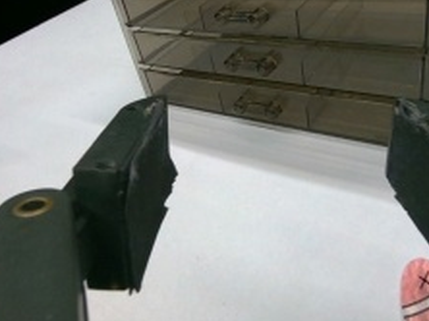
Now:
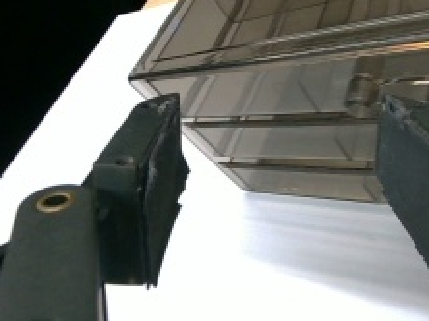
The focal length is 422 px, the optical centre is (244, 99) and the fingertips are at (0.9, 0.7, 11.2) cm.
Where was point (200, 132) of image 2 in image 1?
[137, 41]
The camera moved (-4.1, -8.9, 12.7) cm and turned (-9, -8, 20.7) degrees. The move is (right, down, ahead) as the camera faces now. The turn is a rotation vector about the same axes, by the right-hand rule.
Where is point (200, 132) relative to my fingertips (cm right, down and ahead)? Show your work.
Match in image 1: (137, 41)
Lens distortion: small
With the camera's turn undone = (137, 41) rotated by (9, 8, -20.7) degrees = (170, 7)
Disparity in y = 7 - 132 = -125 px
Pixels from centre = 7 - 99 = -92 px
Depth = (focal length * move down - pixels from centre * move ahead) / disparity = (422 * (-8.9) - (-92) * 12.7) / (-125) = (-3755.8 - (-1168.4)) / (-125) = -2587.4 / (-125) = 20.7 cm
Right of the camera = (x - centre x) * depth / focal length = (200 - 244) * 20.7 / 422 = -2.2 cm
Down from the camera = (y - centre y) * depth / focal length = (132 - 99) * 20.7 / 422 = 1.6 cm
Offset = (right, down, depth) - fingertips = (-2.2, 1.6, 20.7) - (0.9, 0.7, 11.2) = (-3.1, 0.9, 9.5) cm
Would the fingertips close on that exact spot? no
